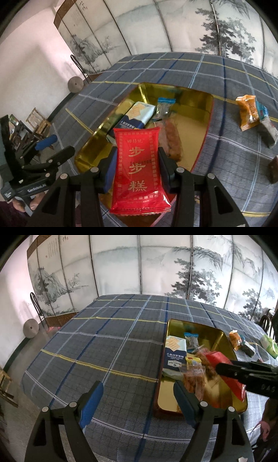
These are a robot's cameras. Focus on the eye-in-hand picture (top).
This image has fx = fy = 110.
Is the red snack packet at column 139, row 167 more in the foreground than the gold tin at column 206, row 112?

yep

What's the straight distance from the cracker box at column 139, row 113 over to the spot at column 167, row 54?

43.7 cm

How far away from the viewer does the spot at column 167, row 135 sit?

17.2 cm

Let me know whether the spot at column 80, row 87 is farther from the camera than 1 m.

yep

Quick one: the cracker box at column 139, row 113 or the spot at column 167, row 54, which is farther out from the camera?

the spot at column 167, row 54

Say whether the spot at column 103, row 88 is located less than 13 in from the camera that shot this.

nope

